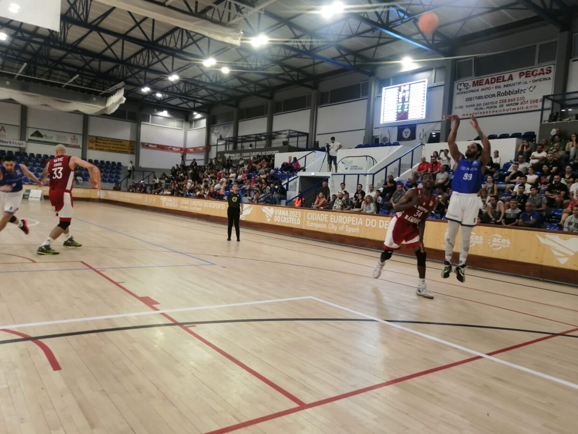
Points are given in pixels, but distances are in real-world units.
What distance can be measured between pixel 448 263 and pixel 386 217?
19.7 ft

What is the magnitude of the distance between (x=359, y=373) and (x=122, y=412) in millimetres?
1811

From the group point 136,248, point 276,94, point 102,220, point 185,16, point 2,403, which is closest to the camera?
point 2,403

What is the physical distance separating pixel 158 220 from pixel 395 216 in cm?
1458

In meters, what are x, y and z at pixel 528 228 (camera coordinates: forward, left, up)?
(9.34, -5.52, -0.26)

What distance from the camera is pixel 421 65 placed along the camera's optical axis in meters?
22.1

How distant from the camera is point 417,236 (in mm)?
6613

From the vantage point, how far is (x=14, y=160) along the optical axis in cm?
782

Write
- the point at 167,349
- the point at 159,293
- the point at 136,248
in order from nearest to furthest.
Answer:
the point at 167,349 → the point at 159,293 → the point at 136,248

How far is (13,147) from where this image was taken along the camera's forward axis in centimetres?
3328

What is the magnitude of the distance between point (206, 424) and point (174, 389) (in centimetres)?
52

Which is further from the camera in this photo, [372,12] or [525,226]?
[372,12]

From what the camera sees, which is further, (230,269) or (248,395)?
(230,269)

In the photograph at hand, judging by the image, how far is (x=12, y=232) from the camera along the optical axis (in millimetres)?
10625

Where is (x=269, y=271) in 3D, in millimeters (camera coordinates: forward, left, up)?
(7816, 382, -1057)

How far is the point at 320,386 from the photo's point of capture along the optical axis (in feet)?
10.0

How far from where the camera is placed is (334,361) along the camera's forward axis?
355 centimetres

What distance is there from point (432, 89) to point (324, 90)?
8752mm

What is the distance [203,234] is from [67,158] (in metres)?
6.35

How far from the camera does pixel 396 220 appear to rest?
6.81m

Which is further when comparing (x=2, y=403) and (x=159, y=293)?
(x=159, y=293)

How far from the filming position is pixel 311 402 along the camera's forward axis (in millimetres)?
2797

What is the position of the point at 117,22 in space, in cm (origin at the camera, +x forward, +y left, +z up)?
(2111, 893, 1015)
